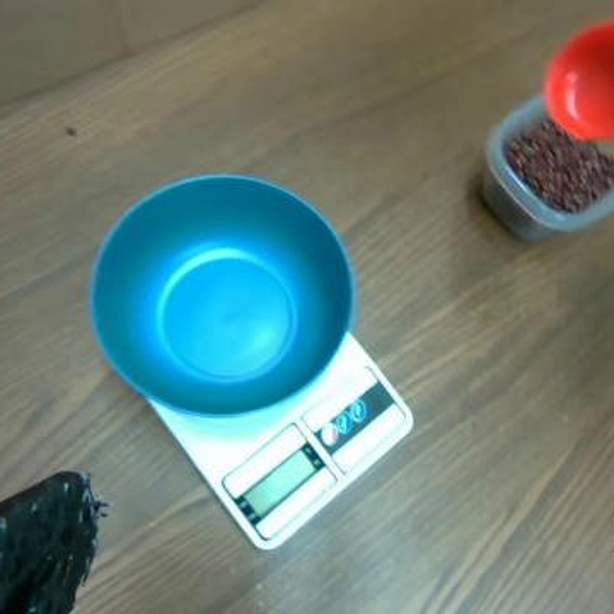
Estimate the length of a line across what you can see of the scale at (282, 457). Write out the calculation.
Physical size ≈ 15.1 cm
Edges: (207, 479), (371, 359)
Size in the image = sqrt((371 - 207)^2 + (479 - 359)^2) = 203 px
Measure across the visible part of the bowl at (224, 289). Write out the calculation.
Physical size ≈ 16.6 cm
Edges: (91, 295), (353, 295)
Size in the image = 353 - 91 = 262 px
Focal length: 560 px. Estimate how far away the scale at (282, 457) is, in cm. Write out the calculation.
Depth = focal length * physical size / size in the image = 560 * 15.1 / 203 = 41.7 cm
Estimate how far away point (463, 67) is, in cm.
60.2
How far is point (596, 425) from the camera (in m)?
0.491
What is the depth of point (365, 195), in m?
0.522
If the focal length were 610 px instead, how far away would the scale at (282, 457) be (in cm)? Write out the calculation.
Depth = focal length * physical size / size in the image = 610 * 15.1 / 203 = 45.4 cm
